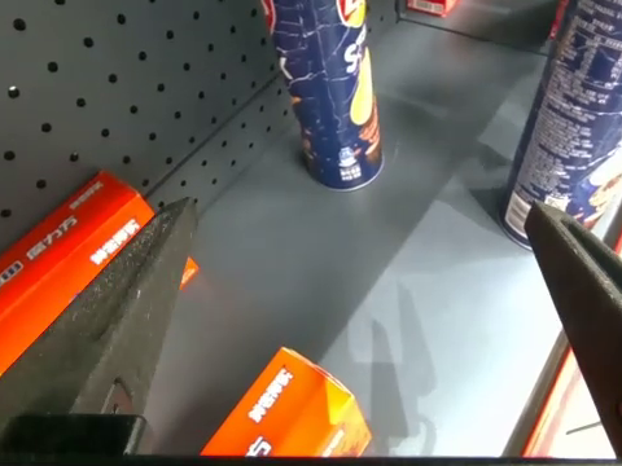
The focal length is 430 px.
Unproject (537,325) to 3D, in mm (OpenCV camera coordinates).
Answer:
(150, 61, 269)

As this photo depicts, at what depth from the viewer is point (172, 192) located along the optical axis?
343 millimetres

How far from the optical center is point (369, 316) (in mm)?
295

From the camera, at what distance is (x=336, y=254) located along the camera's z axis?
328mm

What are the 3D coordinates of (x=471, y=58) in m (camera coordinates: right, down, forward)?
(0.169, -0.183, 0.431)

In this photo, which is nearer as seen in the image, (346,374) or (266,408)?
(266,408)

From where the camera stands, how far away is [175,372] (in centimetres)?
30.3

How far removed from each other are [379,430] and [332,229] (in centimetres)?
15.4

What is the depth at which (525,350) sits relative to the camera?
262 millimetres

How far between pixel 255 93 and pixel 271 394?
267mm

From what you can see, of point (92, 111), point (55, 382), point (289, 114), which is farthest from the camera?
point (289, 114)

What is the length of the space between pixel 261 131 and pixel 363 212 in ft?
0.416

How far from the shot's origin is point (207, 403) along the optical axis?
286 millimetres

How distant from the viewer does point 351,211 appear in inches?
13.64

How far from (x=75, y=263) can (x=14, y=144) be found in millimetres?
75

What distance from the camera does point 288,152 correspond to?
15.71 inches

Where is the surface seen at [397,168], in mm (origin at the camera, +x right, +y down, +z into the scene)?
(76, -56, 361)

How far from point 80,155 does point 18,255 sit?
7.1 centimetres

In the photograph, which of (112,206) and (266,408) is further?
(112,206)

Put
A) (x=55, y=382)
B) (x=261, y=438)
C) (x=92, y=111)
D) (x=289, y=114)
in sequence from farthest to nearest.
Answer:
(x=289, y=114) → (x=92, y=111) → (x=261, y=438) → (x=55, y=382)

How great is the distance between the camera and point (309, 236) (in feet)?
1.121

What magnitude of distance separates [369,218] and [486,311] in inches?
4.50

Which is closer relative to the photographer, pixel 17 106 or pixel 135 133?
pixel 17 106
